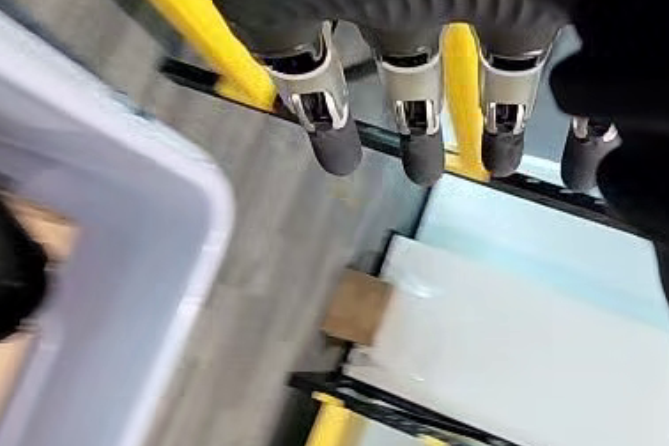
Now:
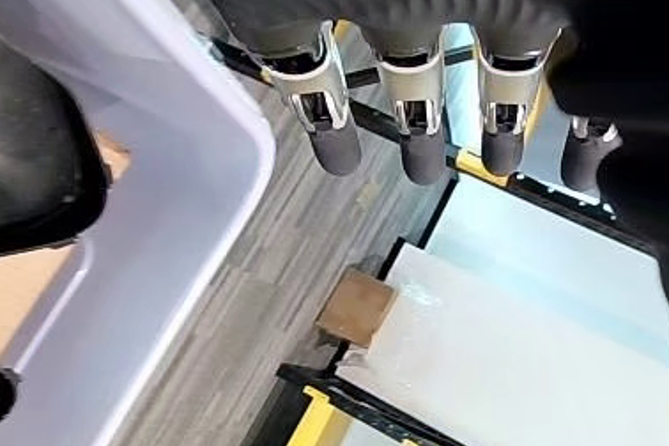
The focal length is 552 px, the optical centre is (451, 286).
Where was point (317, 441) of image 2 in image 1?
[335, 444]
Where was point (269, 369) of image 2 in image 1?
[277, 379]
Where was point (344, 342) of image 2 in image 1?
[348, 342]
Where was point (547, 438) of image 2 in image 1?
[565, 413]
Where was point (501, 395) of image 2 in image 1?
[514, 376]
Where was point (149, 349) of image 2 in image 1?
[118, 422]
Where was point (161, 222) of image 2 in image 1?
[114, 287]
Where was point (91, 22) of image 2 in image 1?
out of view
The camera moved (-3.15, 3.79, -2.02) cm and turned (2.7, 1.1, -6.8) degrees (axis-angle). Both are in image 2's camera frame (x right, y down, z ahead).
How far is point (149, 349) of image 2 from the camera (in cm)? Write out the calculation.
Match in image 1: (118, 422)
Lens distortion: small
With the camera's turn undone = (118, 422) rotated by (-2.7, -1.1, 6.8) degrees = (84, 409)
Parallax in x = 84 - 149 = -65 px
Pixels from centre = 84 - 451 = -367 px
Depth = (focal length * move right - pixels from centre * move ahead) / parallax = (552 * (-3.15) - (-367) * (-2.02)) / (-65) = (-1738.8 - 741.34) / (-65) = -2480.14 / (-65) = 38.2 cm
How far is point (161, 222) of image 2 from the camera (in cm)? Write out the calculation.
Match in image 1: (114, 287)
Lens distortion: small
With the camera's turn undone = (114, 287) rotated by (-2.7, -1.1, 6.8) degrees = (100, 272)
Parallax in x = 100 - 161 = -61 px
Pixels from centre = 100 - 451 = -351 px
Depth = (focal length * move right - pixels from centre * move ahead) / parallax = (552 * (-3.15) - (-351) * (-2.02)) / (-61) = (-1738.8 - 709.02) / (-61) = -2447.82 / (-61) = 40.1 cm
